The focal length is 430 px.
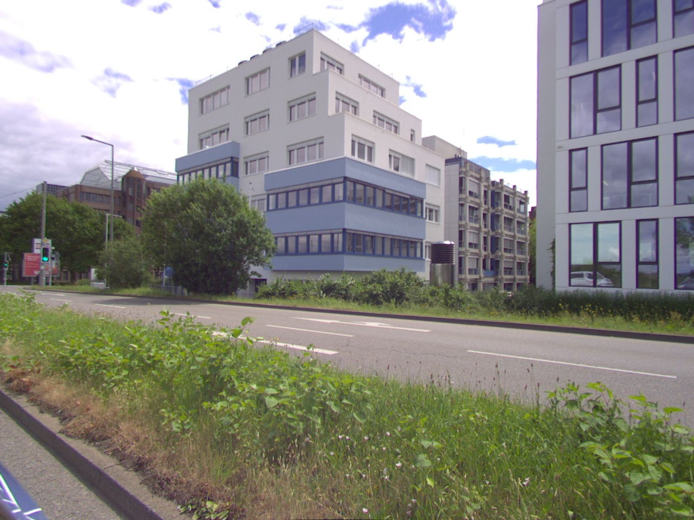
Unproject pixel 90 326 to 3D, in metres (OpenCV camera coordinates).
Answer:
(-4.67, 1.18, 7.79)

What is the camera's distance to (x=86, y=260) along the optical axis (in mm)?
63435

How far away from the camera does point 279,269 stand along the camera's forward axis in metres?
35.0

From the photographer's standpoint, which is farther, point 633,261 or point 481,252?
point 481,252

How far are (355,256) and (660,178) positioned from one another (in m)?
18.5

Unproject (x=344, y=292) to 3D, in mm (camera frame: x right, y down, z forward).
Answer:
(-150, 1741, 23552)

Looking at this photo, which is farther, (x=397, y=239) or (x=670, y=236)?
(x=397, y=239)

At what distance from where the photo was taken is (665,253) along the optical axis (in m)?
18.6

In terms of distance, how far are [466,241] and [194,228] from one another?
1740 inches

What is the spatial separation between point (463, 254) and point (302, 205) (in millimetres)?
27375

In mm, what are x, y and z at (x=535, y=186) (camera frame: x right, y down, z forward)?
(11966, -4570, 27630)

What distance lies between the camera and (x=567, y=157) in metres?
21.1

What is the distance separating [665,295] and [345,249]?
18.6 m

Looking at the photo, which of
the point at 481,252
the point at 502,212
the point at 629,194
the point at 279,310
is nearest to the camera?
the point at 279,310

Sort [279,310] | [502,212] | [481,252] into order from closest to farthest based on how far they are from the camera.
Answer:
[279,310] < [481,252] < [502,212]

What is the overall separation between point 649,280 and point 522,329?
12398 millimetres

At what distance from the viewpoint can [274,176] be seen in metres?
35.8

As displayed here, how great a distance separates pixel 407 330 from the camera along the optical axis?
1050cm

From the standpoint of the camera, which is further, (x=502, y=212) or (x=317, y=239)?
(x=502, y=212)

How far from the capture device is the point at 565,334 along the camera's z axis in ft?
31.5

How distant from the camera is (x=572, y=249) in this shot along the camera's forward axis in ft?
69.4

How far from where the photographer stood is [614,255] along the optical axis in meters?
19.9

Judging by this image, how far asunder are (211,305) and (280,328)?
29.4 ft
